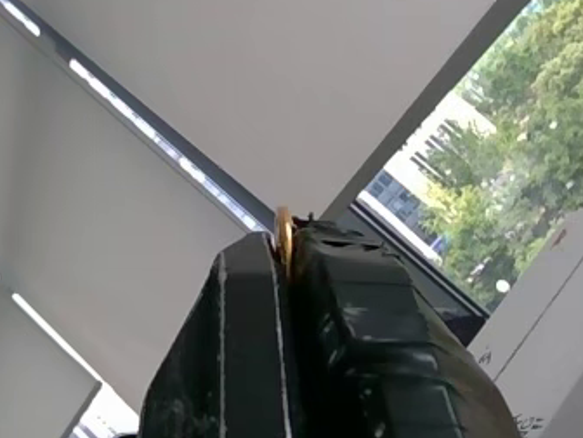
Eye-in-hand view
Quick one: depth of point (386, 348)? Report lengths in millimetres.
66

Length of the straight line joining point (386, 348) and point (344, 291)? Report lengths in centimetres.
0.9

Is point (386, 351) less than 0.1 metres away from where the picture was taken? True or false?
true

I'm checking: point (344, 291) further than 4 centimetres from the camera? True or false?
true

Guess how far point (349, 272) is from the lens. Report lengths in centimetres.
7.6

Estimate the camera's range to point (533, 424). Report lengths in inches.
8.8

